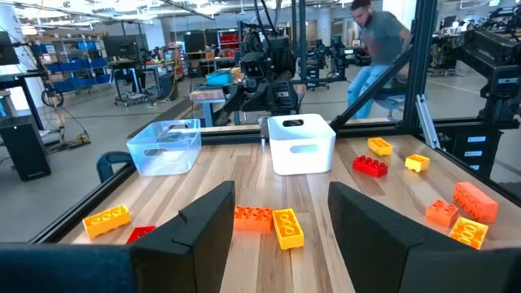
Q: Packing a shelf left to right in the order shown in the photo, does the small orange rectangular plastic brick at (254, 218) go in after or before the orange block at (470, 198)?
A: before
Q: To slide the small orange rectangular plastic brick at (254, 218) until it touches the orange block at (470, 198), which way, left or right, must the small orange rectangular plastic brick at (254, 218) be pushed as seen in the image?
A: right
